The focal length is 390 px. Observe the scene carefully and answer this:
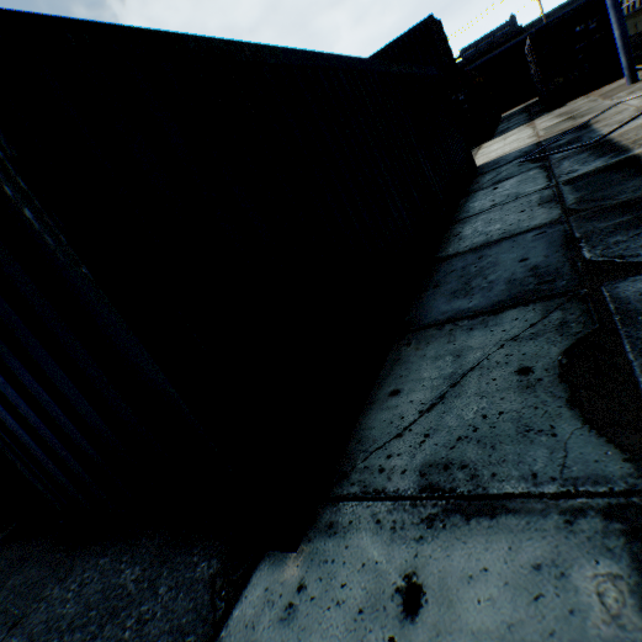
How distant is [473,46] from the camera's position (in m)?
50.6

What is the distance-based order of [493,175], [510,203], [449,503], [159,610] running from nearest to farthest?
[449,503]
[159,610]
[510,203]
[493,175]

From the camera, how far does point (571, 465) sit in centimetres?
190

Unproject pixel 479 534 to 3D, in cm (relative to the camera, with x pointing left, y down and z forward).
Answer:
(-75, 99, 185)

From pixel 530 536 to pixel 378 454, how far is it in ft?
3.60

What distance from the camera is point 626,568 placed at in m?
1.44

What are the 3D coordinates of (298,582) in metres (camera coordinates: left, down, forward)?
(0.11, 1.36, 2.15)

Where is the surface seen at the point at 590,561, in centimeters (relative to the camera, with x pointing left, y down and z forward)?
(-106, 93, 152)

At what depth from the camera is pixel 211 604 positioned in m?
2.33

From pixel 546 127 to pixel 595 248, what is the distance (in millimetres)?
10814

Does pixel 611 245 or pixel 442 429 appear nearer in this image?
pixel 442 429

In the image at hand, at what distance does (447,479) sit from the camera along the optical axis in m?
2.21

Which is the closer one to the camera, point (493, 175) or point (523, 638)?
point (523, 638)

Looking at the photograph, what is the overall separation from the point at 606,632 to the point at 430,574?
68 cm

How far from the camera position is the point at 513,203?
20.5 feet

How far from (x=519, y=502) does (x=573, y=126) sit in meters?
11.4

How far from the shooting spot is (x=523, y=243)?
459cm

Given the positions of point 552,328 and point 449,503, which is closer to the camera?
point 449,503

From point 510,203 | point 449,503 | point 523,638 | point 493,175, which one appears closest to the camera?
point 523,638

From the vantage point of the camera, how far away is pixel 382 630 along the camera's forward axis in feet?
5.66

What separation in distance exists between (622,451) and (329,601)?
1.57m

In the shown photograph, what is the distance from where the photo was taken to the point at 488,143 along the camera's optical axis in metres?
15.5

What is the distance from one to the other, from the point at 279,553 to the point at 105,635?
1188 mm
